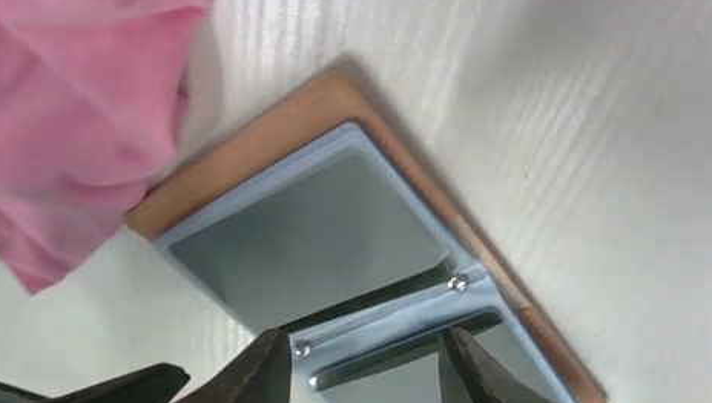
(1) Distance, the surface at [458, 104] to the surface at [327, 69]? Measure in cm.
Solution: 3.7
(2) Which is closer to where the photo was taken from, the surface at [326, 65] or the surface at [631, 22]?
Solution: surface at [631, 22]
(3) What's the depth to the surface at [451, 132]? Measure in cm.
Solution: 19.1
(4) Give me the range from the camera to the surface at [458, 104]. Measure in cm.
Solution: 18.6
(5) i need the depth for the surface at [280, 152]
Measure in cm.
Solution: 20.3
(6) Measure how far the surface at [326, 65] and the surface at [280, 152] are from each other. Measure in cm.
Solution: 3.1
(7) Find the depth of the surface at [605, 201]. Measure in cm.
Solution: 19.1
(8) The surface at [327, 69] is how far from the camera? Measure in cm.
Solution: 18.9
